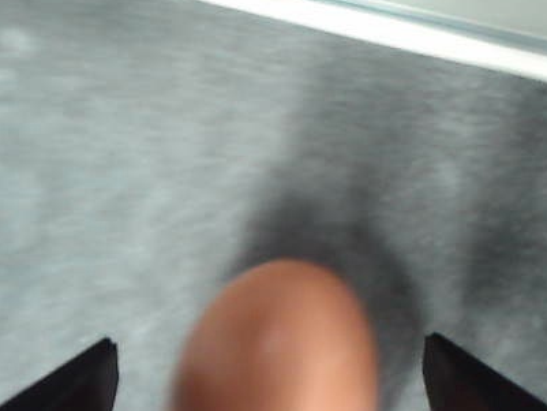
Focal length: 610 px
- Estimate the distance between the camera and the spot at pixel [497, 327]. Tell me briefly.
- Depth: 14.2 centimetres.
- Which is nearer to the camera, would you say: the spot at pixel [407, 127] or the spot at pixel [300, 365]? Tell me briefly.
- The spot at pixel [300, 365] is nearer.
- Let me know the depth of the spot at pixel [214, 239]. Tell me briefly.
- It's 16.0 centimetres away.
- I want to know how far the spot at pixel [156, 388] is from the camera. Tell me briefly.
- Around 16.0 centimetres.
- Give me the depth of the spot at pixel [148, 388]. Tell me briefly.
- Around 16.0 centimetres.
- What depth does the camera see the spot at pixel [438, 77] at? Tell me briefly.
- It's roughly 15.1 centimetres from the lens.
